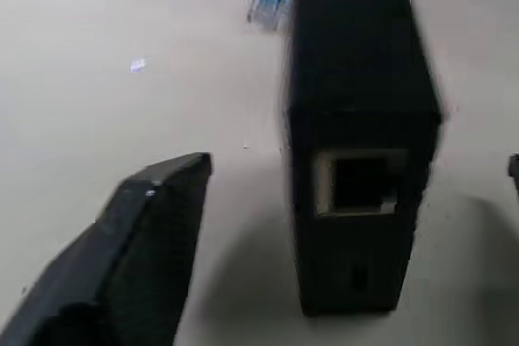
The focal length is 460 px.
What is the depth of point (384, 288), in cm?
8.2
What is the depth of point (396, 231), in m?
0.071
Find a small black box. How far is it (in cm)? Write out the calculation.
Position in the image: (353, 84)
Opposite edges: (287, 127), (440, 127)
Size in pixels = 440 − 287 = 153 px
Physical size ≈ 2.0 cm
Distance = focal length × physical size ÷ size in pixels = 460 × 2.0 ÷ 153 = 6.0 cm
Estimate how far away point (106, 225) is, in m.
0.066
